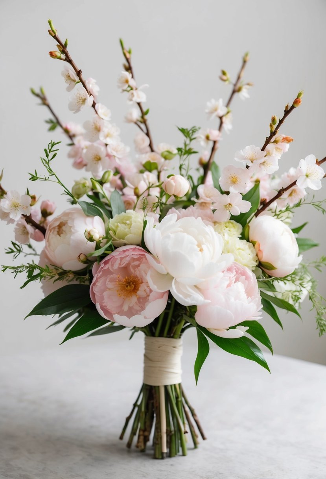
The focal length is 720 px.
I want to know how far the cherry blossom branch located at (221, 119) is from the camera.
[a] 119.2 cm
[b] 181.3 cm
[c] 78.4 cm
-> [a]
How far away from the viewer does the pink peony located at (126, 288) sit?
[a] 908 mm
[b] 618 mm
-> [a]
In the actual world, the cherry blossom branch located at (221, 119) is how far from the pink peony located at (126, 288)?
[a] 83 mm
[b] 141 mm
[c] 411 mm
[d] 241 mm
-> [c]
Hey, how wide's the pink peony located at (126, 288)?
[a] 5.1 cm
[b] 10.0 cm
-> [b]
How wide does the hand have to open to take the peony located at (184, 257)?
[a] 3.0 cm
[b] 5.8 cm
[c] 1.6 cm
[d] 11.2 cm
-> [d]
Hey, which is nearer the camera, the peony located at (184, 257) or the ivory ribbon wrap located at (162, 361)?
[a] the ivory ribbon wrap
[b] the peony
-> [b]
